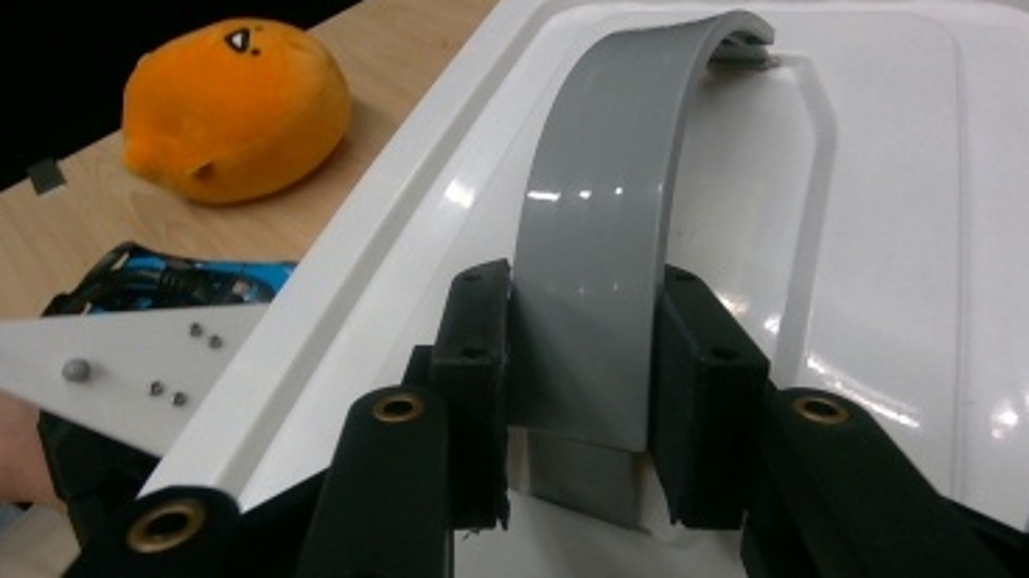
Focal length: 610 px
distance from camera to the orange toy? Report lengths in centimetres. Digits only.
36.6
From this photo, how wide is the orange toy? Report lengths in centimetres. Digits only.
14.4
